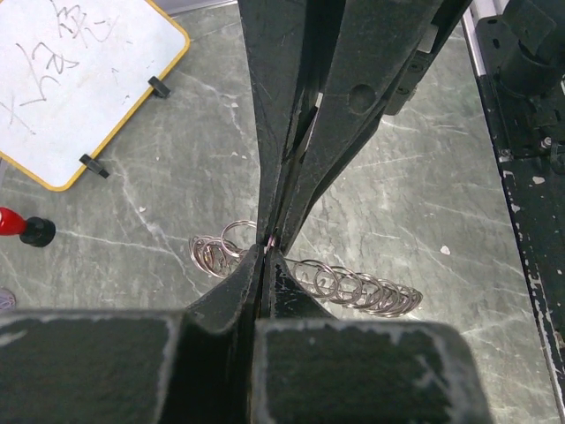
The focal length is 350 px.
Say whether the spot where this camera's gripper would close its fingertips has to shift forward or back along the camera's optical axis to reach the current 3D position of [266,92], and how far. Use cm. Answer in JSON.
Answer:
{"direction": "back", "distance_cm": 3.8}

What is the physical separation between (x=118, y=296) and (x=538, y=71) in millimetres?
549

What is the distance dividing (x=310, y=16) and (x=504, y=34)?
46.9cm

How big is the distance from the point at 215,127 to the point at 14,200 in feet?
1.096

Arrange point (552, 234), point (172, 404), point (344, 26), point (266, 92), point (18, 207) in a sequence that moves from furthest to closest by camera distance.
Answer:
point (18, 207), point (552, 234), point (266, 92), point (344, 26), point (172, 404)

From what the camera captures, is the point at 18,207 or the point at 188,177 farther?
the point at 18,207

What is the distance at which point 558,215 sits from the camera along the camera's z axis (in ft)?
1.191

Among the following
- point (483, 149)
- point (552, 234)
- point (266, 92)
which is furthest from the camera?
point (483, 149)

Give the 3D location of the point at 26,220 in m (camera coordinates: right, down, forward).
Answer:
(-0.349, 0.008, 0.466)

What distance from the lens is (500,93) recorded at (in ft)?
1.342

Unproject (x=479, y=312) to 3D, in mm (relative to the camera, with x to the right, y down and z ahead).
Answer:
(204, 101, 353)

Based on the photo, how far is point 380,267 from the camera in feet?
1.268

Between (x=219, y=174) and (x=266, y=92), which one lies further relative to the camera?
(x=219, y=174)

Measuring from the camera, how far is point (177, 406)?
38 millimetres

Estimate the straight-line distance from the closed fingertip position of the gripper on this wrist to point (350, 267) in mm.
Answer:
259

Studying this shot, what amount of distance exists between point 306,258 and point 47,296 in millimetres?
355

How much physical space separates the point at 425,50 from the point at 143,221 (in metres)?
0.427

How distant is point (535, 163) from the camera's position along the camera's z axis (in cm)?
38.3

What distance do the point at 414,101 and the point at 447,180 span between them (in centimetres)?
11.4

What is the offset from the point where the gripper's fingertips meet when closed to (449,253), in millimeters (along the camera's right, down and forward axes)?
(182, 24, 226)

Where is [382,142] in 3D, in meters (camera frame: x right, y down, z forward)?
(0.126, -0.089, 0.430)

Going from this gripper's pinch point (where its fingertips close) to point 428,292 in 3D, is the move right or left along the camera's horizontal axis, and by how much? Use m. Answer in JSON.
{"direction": "right", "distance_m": 0.156}

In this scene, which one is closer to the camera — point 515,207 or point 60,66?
point 515,207

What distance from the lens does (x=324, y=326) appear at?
34 mm

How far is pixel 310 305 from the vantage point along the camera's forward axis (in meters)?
0.086

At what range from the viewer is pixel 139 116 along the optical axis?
52.4 cm

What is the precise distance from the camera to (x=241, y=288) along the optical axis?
97 mm
